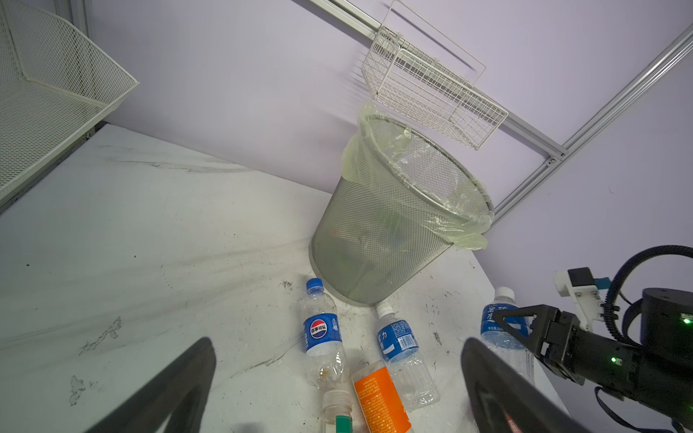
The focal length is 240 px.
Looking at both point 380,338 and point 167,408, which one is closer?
point 167,408

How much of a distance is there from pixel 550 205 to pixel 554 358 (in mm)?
633

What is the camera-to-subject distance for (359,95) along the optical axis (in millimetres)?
585

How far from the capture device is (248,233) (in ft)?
1.636

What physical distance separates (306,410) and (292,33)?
24.32 inches

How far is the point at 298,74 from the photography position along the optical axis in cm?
53.5

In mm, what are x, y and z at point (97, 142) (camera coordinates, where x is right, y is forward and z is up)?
(-495, 471, 137)

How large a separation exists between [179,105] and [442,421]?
31.27 inches

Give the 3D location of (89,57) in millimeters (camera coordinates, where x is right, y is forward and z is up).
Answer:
(-347, 319, 201)

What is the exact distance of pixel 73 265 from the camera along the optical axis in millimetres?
328

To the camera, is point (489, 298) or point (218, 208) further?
point (489, 298)

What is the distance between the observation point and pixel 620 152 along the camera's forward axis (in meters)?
0.675

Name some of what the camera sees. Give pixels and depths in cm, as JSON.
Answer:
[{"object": "lined bin", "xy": [390, 232], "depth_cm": 37.3}]

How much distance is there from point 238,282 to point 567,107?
919 millimetres

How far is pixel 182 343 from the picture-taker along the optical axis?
33.1 centimetres

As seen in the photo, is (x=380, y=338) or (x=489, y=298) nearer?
(x=380, y=338)

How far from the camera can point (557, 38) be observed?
560 mm

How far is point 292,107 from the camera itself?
1.902ft
